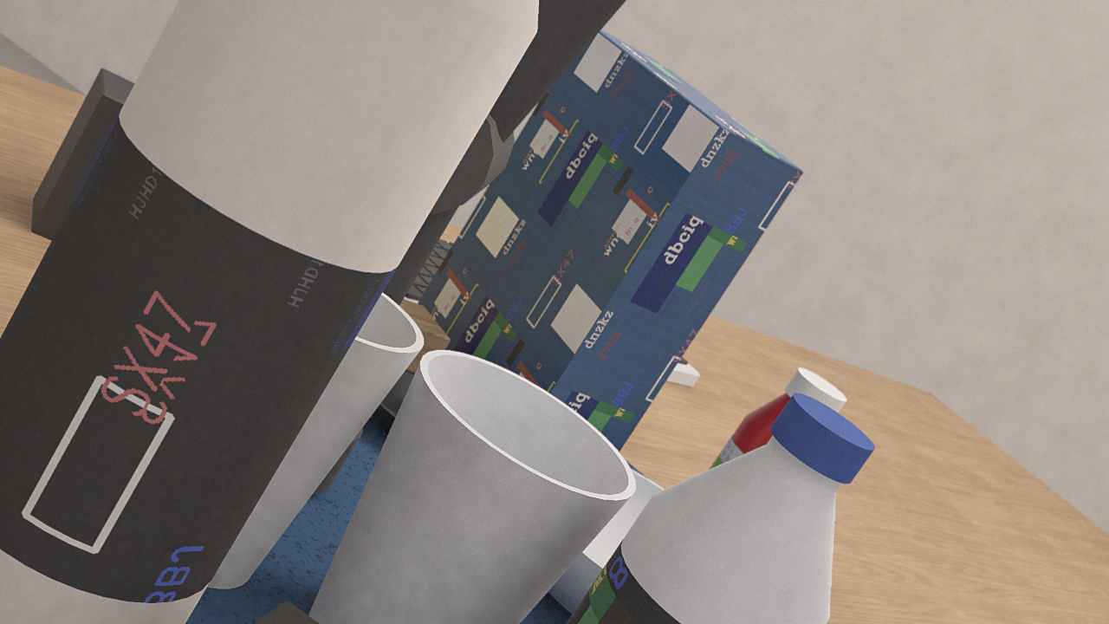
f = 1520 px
Along the viewing direction, how far away is the box @ (x=608, y=236), in inches?
30.2 inches

How far off is pixel (x=59, y=307) from whoever took this picture, in inches?
16.0 inches

How far away does pixel (x=442, y=525) sit from the point where this was shot, in inches?
20.0 inches

